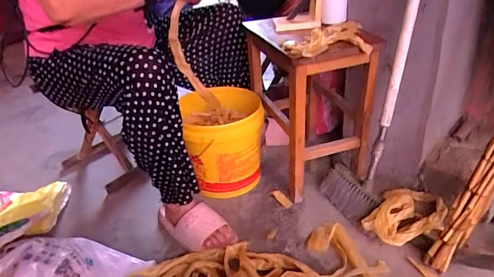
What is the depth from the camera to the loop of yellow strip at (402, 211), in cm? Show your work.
Opposite edges: (361, 219), (445, 219)
True size across the view: about 20.8 cm
Apparent size = 445 - 361 = 84 px
Focal length: about 380 px
Distance from the camera = focal length * true size / apparent size = 380 * 20.8 / 84 = 94.1 cm
